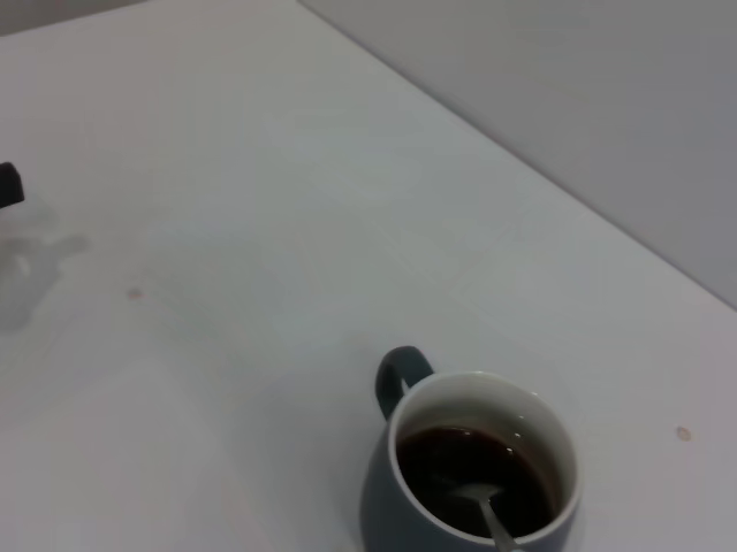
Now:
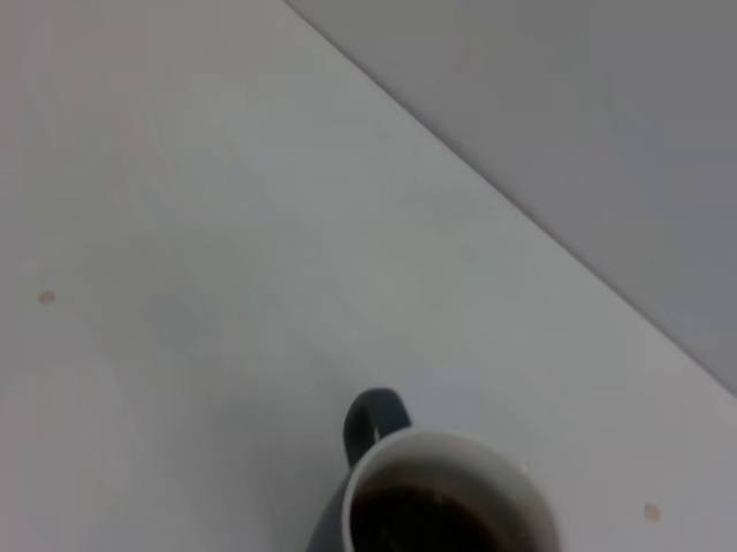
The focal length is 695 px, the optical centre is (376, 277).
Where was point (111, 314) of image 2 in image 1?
[177, 312]
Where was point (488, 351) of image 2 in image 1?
[511, 313]
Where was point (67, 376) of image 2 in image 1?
[148, 367]
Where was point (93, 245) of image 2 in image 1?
[154, 254]
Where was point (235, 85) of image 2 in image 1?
[258, 97]
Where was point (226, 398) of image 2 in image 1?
[284, 374]
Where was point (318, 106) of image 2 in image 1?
[335, 107]
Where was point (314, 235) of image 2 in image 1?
[344, 225]
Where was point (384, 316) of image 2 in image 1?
[414, 292]
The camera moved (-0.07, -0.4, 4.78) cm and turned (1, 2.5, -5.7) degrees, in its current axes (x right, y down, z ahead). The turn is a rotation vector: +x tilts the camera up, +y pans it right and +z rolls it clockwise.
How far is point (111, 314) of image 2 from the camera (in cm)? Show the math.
In image 1: (177, 312)
Lens distortion: small
Without the rotation = (177, 312) rotated by (-1, -2.5, 5.7) degrees = (140, 303)
Shift in x = 140 - 111 = 29 px
Pixels from centre = 140 - 376 = -236 px
Depth = (focal length * move right - pixels from centre * move ahead) / shift = (695 * (-0.07) - (-236) * 4.78) / 29 = (-48.65 - (-1128.08)) / 29 = 1079.43 / 29 = 37.2 cm
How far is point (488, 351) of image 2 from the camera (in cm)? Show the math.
In image 1: (511, 313)
Lens distortion: small
Without the rotation = (511, 313) rotated by (-1, -2.5, 5.7) degrees = (475, 337)
Shift in y = 337 - 351 = -14 px
Pixels from centre = 337 - 277 = 60 px
Depth = (focal length * move down - pixels from centre * move ahead) / shift = (695 * (-0.4) - 60 * 4.78) / (-14) = (-278 - 286.8) / (-14) = -564.8 / (-14) = 40.3 cm
